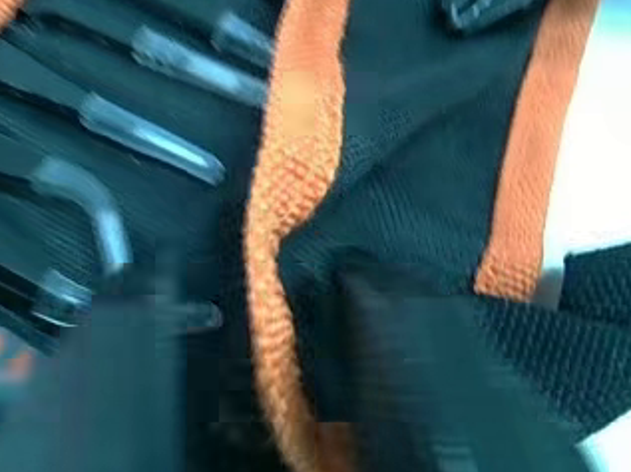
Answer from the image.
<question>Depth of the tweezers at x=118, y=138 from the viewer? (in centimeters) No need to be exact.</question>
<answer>12</answer>
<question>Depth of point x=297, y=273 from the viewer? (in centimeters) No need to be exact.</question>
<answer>10</answer>
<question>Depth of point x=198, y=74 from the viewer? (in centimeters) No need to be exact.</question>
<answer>13</answer>
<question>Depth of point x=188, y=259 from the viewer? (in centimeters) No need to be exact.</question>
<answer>9</answer>
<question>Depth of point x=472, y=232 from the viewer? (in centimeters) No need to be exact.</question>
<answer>11</answer>
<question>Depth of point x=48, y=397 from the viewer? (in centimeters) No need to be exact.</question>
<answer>6</answer>
